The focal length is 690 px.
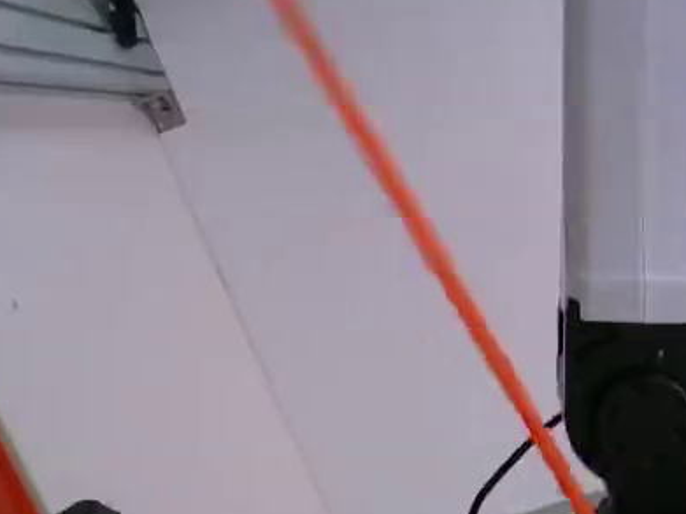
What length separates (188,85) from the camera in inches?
32.53

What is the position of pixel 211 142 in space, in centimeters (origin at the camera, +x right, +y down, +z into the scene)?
(-15.3, -13.4, 83.4)

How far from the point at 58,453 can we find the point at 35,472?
0.085 ft

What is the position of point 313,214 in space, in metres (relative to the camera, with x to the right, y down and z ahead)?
(-0.034, -0.049, 0.829)

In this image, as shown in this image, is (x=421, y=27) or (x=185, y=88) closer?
(x=421, y=27)

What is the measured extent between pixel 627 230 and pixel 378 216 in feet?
1.88

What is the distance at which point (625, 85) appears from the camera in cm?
24.3

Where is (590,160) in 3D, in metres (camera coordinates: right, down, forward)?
(0.092, -0.036, 0.251)

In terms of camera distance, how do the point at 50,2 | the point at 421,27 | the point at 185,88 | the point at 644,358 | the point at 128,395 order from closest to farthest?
the point at 644,358 → the point at 128,395 → the point at 50,2 → the point at 421,27 → the point at 185,88

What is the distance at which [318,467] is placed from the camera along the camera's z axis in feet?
2.92

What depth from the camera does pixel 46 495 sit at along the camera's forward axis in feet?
1.57

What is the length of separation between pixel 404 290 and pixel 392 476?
0.25 metres

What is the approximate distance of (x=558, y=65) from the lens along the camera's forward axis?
74.5 cm

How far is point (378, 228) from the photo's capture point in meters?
0.82

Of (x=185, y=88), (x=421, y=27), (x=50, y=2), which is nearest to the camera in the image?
(x=50, y=2)

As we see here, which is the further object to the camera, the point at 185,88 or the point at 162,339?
the point at 185,88

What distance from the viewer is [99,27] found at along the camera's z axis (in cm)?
72.0

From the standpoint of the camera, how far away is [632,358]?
0.24 meters

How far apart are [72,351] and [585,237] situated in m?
0.44

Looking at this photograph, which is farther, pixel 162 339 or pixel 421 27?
pixel 421 27

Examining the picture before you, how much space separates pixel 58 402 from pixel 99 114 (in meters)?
0.33

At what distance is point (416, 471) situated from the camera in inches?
34.23

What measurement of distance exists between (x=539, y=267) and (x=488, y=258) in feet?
0.20
